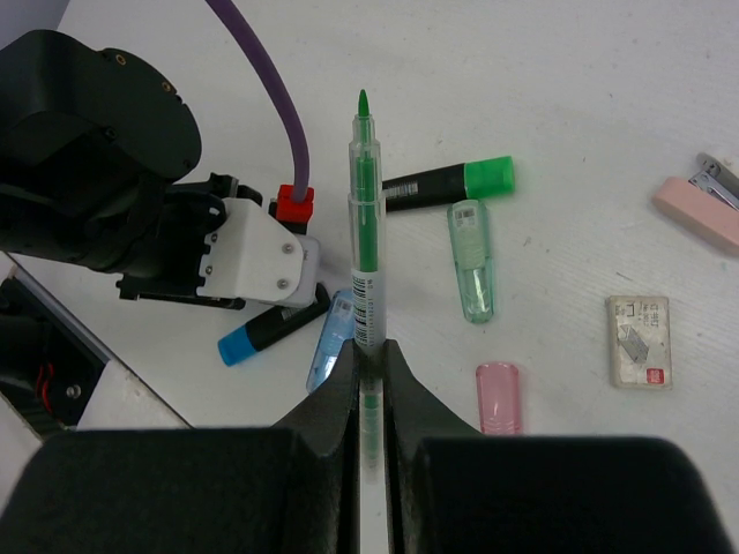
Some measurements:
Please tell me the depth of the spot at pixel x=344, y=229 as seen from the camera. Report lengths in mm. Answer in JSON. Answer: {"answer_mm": 364}
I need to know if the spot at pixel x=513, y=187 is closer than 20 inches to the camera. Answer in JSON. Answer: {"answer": true}
